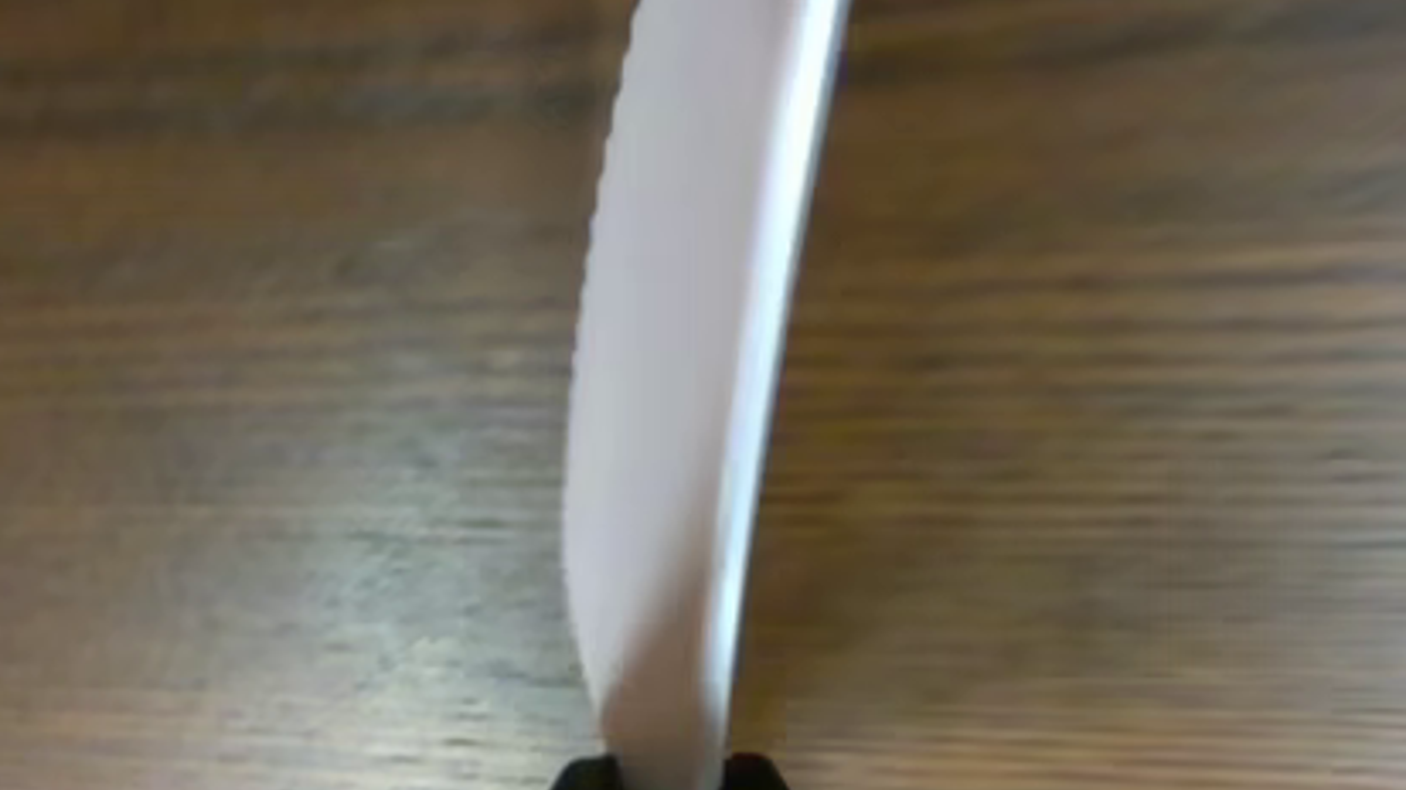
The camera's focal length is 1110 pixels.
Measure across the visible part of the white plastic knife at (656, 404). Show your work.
Physical size ≈ 1.6 cm
Opposite edges: (572, 392), (768, 420)
Size in the image = √((768 − 572)² + (420 − 392)²) = 198 px
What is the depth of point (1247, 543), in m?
0.08
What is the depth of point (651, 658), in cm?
9.8
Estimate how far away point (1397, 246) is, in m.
0.07
